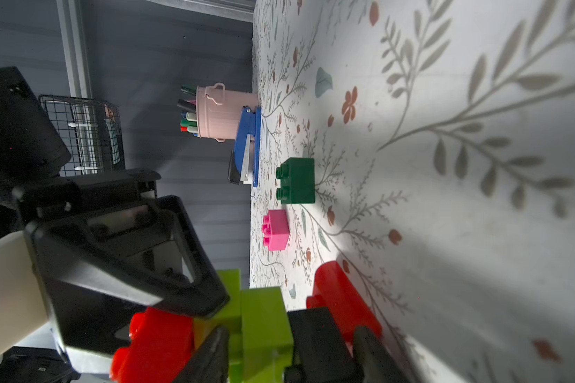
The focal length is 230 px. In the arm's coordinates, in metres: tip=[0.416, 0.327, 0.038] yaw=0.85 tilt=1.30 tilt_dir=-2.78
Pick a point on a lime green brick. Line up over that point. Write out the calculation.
Lime green brick: at (264, 340)
Going straight down, the gripper lands at: (296, 339)
Offset right in the picture ≈ 0.005 m (measured parallel to the ground, though from here the point appears left of the landing spot)
Offset up in the picture ≈ 0.005 m
Picture right, in the arm's axes = (cos(yaw), sin(yaw)) = (cos(0.85), sin(0.85)) = (0.660, 0.751)
Picture up, in the arm's axes = (-sin(yaw), cos(yaw)) = (-0.751, 0.660)
Move = offset right × picture right + offset up × picture up = 0.005 × (0.660, 0.751) + 0.005 × (-0.751, 0.660) = (0.000, 0.007) m
New position = tip + move = (0.416, 0.327) + (0.000, 0.007) = (0.416, 0.334) m
Length of the move = √(0.000² + 0.007²) = 0.007 m
Already lined up (within 0.02 m)? 0.007 < 0.02, so yes
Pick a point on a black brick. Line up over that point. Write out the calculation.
Black brick: at (319, 344)
Going straight down, the gripper lands at: (296, 339)
Offset right in the picture ≈ 0.011 m
Offset up in the picture ≈ 0.003 m
Picture right, in the arm's axes = (cos(yaw), sin(yaw)) = (cos(0.85), sin(0.85)) = (0.660, 0.751)
Picture up, in the arm's axes = (-sin(yaw), cos(yaw)) = (-0.751, 0.660)
Move = offset right × picture right + offset up × picture up = 0.011 × (0.660, 0.751) + 0.003 × (-0.751, 0.660) = (0.005, 0.010) m
New position = tip + move = (0.416, 0.327) + (0.005, 0.010) = (0.421, 0.337) m
Length of the move = √(0.005² + 0.010²) = 0.011 m
Already lined up (within 0.02 m)? 0.011 < 0.02, so yes
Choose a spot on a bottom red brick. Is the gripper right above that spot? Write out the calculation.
Bottom red brick: at (344, 301)
Going straight down, the gripper lands at: (296, 339)
Offset right in the picture ≈ -0.006 m (measured parallel to the ground, though from here the point appears right of the landing spot)
Offset up in the picture ≈ 0.010 m
Picture right, in the arm's axes = (cos(yaw), sin(yaw)) = (cos(0.85), sin(0.85)) = (0.660, 0.751)
Picture up, in the arm's axes = (-sin(yaw), cos(yaw)) = (-0.751, 0.660)
Move = offset right × picture right + offset up × picture up = -0.006 × (0.660, 0.751) + 0.010 × (-0.751, 0.660) = (-0.011, 0.002) m
New position = tip + move = (0.416, 0.327) + (-0.011, 0.002) = (0.405, 0.329) m
Length of the move = √((-0.011)² + 0.002²) = 0.011 m
Lined up (within 0.02 m)? 0.011 < 0.02, so yes
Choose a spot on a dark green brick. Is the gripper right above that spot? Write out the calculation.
Dark green brick: at (297, 180)
Going straight down, the gripper lands at: (296, 339)
Offset right in the picture ≈ -0.069 m
Offset up in the picture ≈ 0.068 m
Picture right, in the arm's axes = (cos(yaw), sin(yaw)) = (cos(0.85), sin(0.85)) = (0.660, 0.751)
Picture up, in the arm's axes = (-sin(yaw), cos(yaw)) = (-0.751, 0.660)
Move = offset right × picture right + offset up × picture up = -0.069 × (0.660, 0.751) + 0.068 × (-0.751, 0.660) = (-0.097, -0.007) m
New position = tip + move = (0.416, 0.327) + (-0.097, -0.007) = (0.319, 0.320) m
Length of the move = √((-0.097)² + (-0.007)²) = 0.097 m
Lined up (within 0.02 m)? 0.097 ≥ 0.02, so no
